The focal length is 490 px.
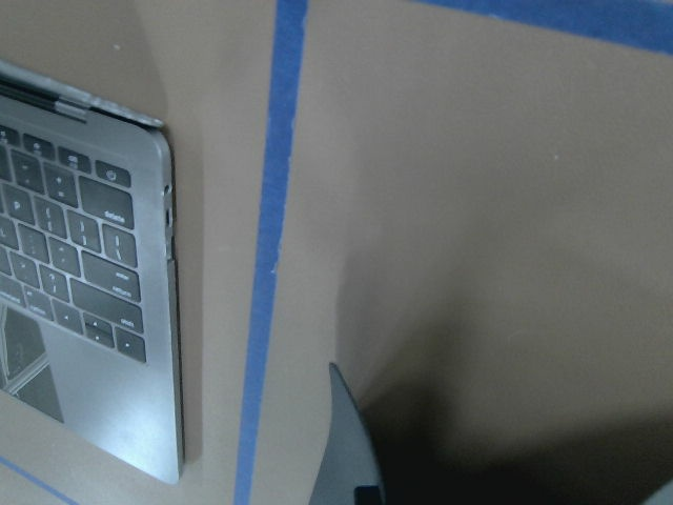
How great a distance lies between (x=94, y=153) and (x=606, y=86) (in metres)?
0.170

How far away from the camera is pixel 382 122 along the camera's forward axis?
0.470 feet

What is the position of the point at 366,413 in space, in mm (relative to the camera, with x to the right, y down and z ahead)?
(12, 68, 203)

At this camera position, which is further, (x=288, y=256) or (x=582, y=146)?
(x=288, y=256)

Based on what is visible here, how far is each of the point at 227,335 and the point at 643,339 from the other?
0.156m

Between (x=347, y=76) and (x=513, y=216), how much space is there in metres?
0.063

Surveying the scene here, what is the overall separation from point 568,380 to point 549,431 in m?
0.025

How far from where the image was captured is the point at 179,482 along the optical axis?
29.5 cm

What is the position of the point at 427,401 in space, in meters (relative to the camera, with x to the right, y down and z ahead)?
(0.035, 0.058, 0.186)

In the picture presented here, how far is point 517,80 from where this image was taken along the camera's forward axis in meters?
0.124

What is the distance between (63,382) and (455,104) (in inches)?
10.19

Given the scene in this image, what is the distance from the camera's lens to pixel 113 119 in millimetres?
172

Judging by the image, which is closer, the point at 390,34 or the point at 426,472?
the point at 390,34

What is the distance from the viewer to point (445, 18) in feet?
0.408

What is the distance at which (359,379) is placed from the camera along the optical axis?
0.195 metres

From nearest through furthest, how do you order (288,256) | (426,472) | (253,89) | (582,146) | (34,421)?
1. (582,146)
2. (253,89)
3. (288,256)
4. (426,472)
5. (34,421)

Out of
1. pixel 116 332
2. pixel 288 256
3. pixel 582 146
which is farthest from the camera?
pixel 116 332

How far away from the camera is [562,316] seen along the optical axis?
14.9 centimetres

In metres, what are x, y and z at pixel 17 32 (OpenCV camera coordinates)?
(-0.121, -0.083, 0.182)

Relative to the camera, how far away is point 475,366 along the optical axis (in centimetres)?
17.0

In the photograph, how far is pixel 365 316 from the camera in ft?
0.589

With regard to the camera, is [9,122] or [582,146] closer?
[582,146]
